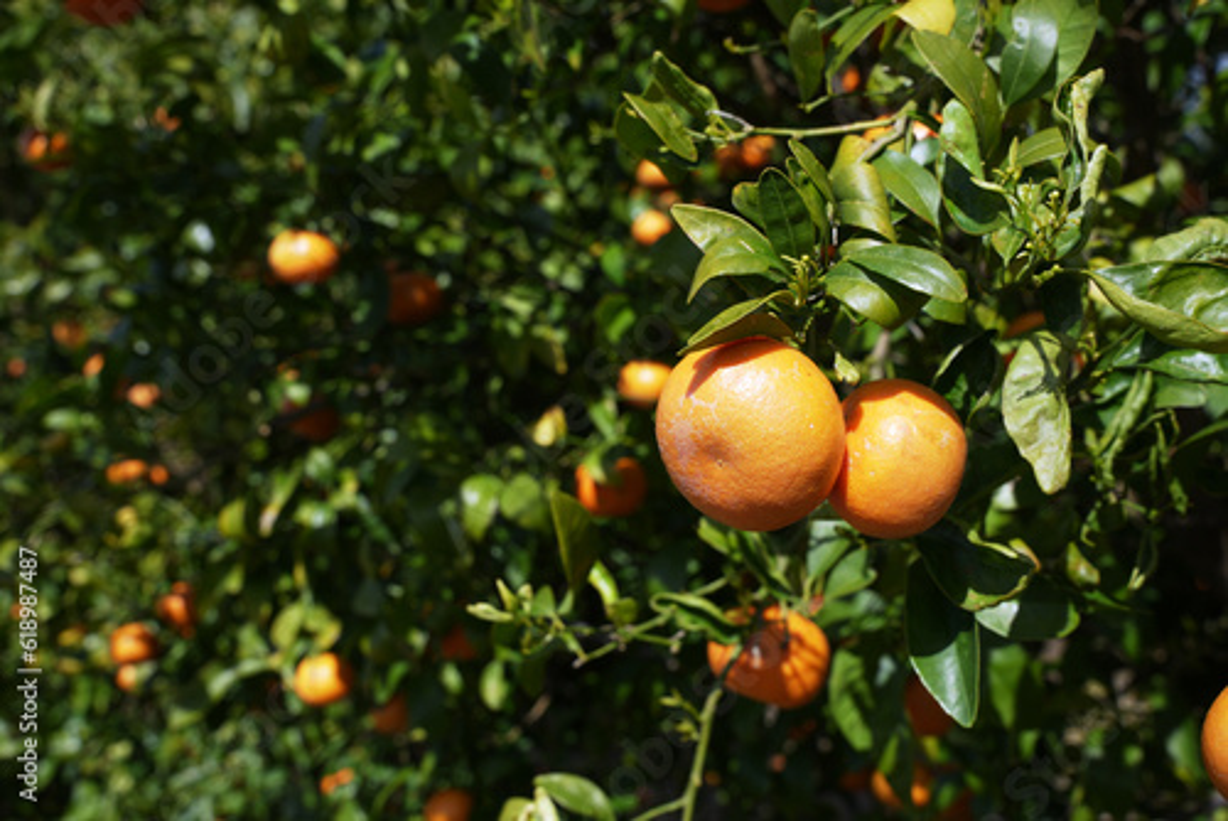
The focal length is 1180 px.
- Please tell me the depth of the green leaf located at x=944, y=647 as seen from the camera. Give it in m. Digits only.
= 0.471
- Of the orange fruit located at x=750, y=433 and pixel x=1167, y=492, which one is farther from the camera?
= pixel x=1167, y=492
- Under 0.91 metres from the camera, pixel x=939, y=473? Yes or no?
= yes
